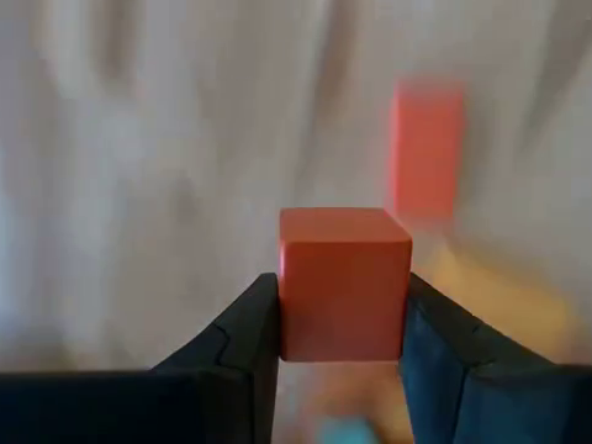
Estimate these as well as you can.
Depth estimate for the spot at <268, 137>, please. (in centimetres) ~20.4 cm
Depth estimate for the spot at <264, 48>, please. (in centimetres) ~19.3 cm
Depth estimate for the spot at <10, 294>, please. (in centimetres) ~24.4 cm
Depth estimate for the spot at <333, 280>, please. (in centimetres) ~8.8 cm
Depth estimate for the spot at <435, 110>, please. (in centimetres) ~19.3 cm
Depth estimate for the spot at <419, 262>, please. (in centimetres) ~21.4 cm
